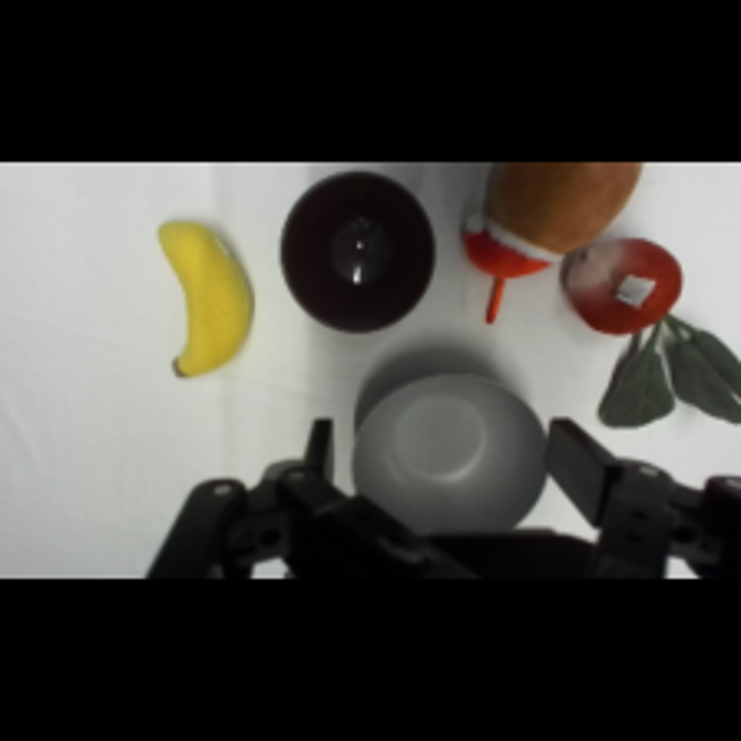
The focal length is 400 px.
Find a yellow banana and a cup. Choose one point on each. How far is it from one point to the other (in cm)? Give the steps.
Yellow banana: at (210, 299), depth ≈ 33.7 cm
Cup: at (358, 253), depth ≈ 32.0 cm
Gap in the image plane ≈ 13.0 cm
Depth gap = 33.7 − 32.0 = 1.7 cm
Distance = √(gap in the image plane² + depth gap²) = √(13.0² + 1.7²) = 13.1 cm
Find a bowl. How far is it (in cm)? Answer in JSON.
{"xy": [448, 451], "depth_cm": 42.0}
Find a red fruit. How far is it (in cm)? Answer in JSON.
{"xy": [620, 282], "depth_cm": 30.4}
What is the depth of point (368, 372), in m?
0.401
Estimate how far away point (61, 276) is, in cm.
37.7
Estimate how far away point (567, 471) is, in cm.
13.5
